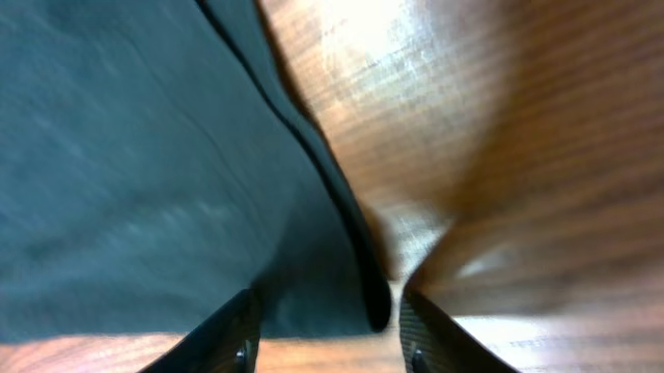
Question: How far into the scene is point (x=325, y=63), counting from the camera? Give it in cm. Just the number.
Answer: 7.5

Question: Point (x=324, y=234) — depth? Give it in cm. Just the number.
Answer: 9.4

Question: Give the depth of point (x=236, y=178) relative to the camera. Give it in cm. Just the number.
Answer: 9.6

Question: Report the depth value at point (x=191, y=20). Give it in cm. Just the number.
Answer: 8.1

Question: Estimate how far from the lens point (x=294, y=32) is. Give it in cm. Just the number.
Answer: 7.4

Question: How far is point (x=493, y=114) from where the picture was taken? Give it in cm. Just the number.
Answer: 6.7

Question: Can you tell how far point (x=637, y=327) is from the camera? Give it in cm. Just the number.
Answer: 7.6

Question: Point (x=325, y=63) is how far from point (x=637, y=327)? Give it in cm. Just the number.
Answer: 9.2

